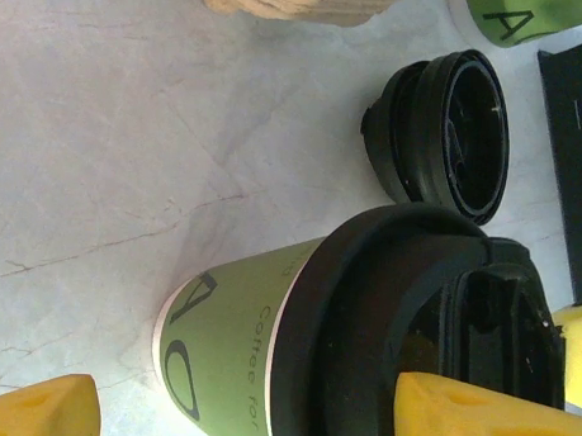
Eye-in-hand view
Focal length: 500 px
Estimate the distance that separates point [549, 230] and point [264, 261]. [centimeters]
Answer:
Close to 30.9 cm.
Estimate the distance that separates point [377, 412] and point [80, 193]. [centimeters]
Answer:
Close to 14.0 cm.
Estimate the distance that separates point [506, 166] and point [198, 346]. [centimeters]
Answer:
Close to 22.3 cm.
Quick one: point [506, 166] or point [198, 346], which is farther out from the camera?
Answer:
That would be point [506, 166].
